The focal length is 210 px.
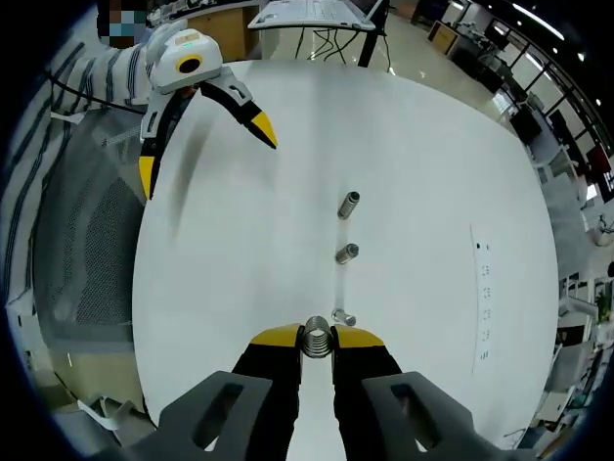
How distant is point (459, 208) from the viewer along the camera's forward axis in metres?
0.303

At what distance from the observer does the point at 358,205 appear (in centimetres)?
28.5

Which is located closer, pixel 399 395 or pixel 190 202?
pixel 399 395

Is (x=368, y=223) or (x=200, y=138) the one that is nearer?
(x=368, y=223)

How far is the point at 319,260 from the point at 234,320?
0.132 m

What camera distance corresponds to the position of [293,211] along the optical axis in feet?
0.901

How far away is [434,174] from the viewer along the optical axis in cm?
31.9

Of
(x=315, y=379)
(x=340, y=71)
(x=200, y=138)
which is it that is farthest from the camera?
(x=340, y=71)

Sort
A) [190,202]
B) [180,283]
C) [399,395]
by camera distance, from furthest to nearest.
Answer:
[190,202]
[180,283]
[399,395]

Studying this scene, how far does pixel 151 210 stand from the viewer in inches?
10.20

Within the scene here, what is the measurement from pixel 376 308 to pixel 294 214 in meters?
0.165

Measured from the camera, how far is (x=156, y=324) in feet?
0.695

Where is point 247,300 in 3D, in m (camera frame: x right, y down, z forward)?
(-0.073, 0.086, 0.236)

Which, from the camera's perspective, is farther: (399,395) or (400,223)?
(400,223)

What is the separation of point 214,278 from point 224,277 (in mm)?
14

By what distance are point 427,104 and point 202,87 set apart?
0.508 meters

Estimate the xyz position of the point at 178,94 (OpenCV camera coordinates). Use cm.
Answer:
(-15.7, -16.5, 17.4)

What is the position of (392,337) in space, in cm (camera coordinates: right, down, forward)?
(11.4, 14.3, 23.4)

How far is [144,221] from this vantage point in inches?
9.97

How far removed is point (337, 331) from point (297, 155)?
266mm

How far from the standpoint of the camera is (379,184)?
29.9 cm

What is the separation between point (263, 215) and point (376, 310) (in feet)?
0.638

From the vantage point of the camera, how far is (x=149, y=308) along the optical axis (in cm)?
21.7
